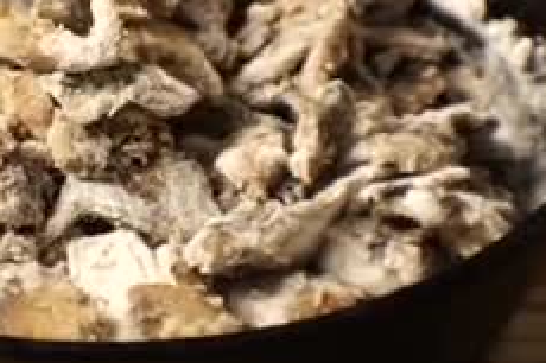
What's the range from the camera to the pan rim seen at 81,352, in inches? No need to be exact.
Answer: 27 in
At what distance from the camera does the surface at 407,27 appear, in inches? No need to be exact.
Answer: 34 in
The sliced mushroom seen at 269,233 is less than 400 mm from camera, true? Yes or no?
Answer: no
